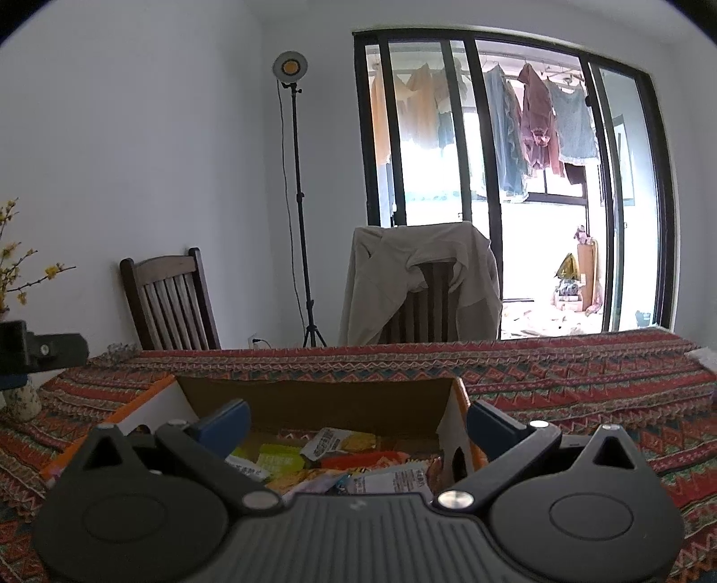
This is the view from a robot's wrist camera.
The image puts the point at (637, 398) at a depth of 1.1 ft.
The point at (517, 131) lies at roughly 6.7 ft from the camera.
The point at (274, 285) lies at roughly 6.3 ft from the camera.
As the crow flies, the point at (424, 138) to the point at (365, 106) is 1.4 ft.
The point at (424, 138) appears at a camera distance of 6.1 ft.
